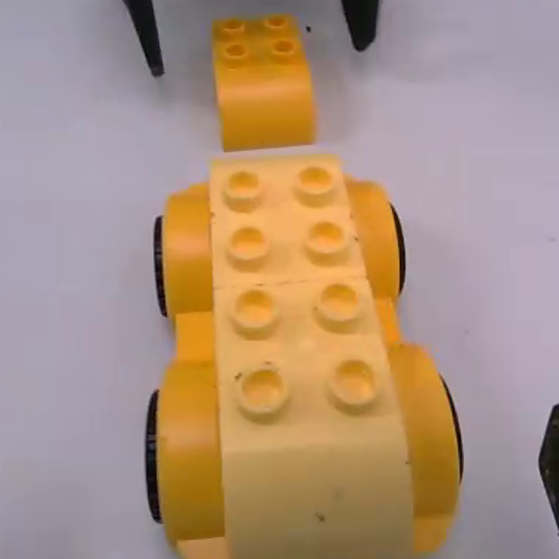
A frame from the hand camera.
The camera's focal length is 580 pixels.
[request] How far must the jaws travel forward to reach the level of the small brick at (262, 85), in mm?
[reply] 119 mm
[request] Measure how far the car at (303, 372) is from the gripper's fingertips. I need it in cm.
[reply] 1.5 cm
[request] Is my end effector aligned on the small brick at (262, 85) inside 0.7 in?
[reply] No
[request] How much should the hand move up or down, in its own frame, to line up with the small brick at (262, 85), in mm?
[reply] Up by 33 mm
